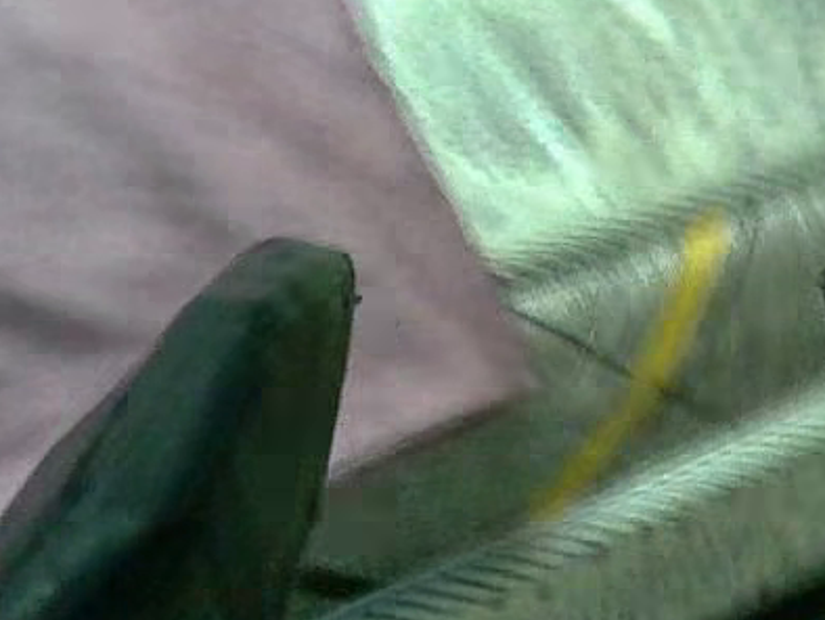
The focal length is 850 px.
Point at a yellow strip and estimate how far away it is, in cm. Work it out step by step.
Pixel: (708, 235)
Opposite edges: (568, 506), (726, 221)
Size in the image = √((726 - 568)² + (506 - 221)²) = 326 px
True size ≈ 8.1 cm
Depth = focal length × true size / size in the image = 850 × 8.1 / 326 = 21.1 cm
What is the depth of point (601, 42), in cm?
27.6
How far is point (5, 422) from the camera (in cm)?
15.8
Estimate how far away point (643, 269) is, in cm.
20.6
